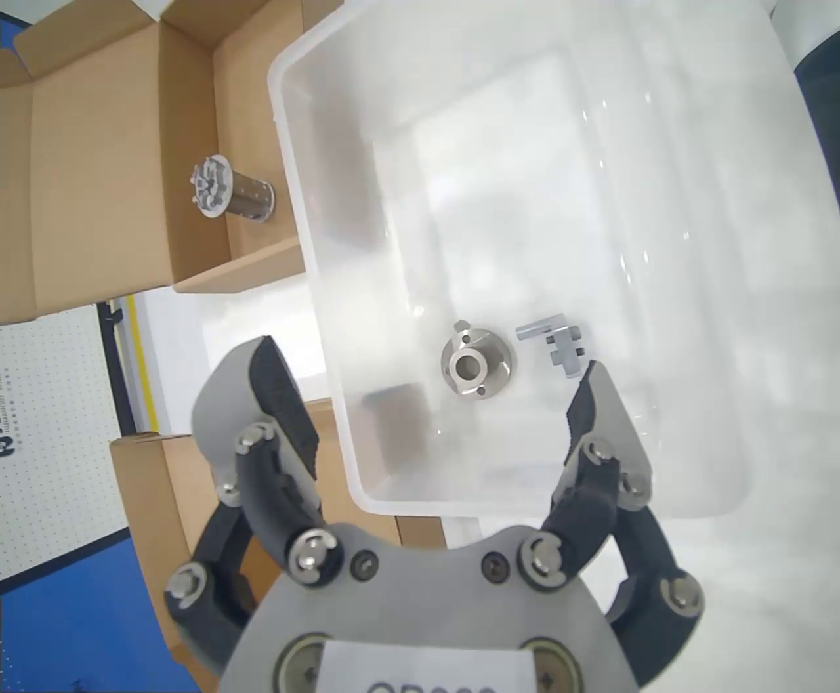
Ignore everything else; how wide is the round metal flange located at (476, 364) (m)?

0.054 m

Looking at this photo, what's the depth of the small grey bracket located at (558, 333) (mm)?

212 mm

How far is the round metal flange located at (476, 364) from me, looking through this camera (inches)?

9.1 in

